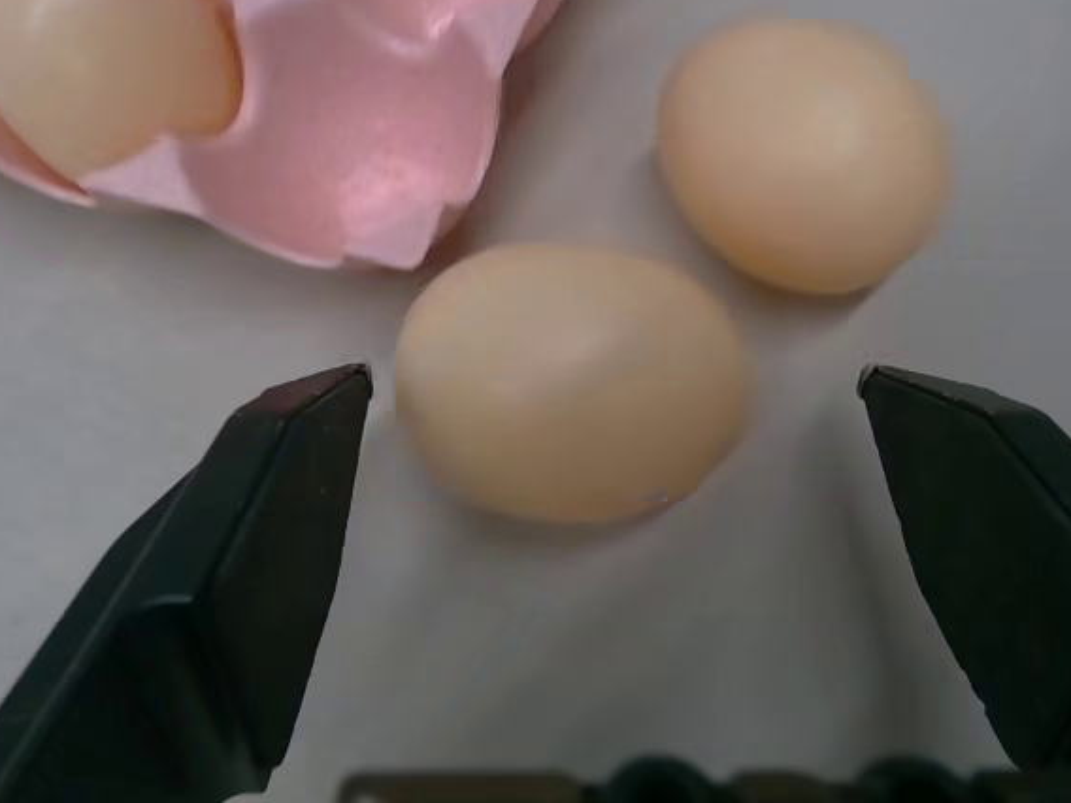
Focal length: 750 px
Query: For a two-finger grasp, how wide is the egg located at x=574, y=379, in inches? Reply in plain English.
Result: The width across the egg located at x=574, y=379 works out to 1.8 inches.
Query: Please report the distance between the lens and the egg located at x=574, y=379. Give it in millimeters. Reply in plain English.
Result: Looking through the camera, the egg located at x=574, y=379 is about 85 millimeters away.
